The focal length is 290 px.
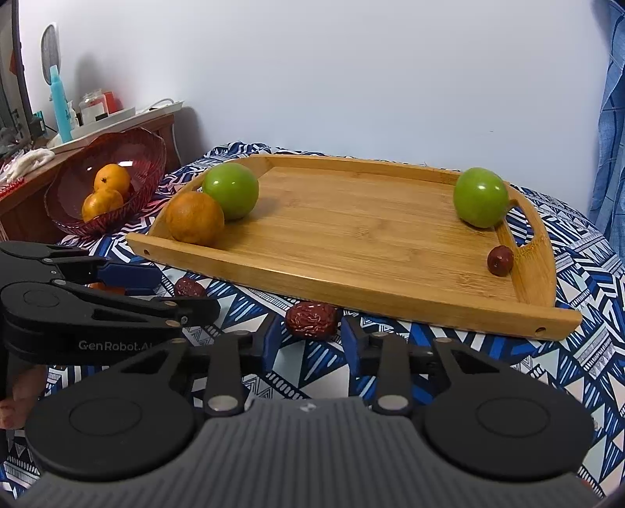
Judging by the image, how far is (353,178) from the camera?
14.25 inches

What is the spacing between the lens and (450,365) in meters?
0.069

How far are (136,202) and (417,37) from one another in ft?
1.715

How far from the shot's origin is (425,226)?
0.256 m

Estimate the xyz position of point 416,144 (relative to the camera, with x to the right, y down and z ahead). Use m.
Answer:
(0.205, -0.197, 0.498)

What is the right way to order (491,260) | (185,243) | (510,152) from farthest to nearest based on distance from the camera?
(510,152)
(185,243)
(491,260)

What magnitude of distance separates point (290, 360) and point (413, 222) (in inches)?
6.88

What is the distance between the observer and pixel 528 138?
39.4 cm

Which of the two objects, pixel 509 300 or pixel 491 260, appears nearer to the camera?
pixel 509 300

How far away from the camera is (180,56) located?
56.0cm

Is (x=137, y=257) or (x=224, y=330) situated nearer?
(x=224, y=330)

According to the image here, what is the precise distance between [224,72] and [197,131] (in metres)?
0.179

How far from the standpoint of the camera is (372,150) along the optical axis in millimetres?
540

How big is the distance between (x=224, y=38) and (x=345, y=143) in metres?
0.370

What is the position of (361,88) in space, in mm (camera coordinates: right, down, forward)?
(99, -300, 480)

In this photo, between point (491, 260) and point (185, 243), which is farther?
point (185, 243)

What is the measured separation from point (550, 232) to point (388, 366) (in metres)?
0.339

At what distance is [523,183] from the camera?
1.445ft

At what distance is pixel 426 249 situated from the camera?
226 mm

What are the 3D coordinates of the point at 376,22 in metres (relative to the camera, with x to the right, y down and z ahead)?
(0.122, -0.404, 0.394)

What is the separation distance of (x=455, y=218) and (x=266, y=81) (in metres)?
0.483

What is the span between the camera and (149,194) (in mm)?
363

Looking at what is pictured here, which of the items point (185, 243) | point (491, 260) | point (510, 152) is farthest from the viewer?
point (510, 152)
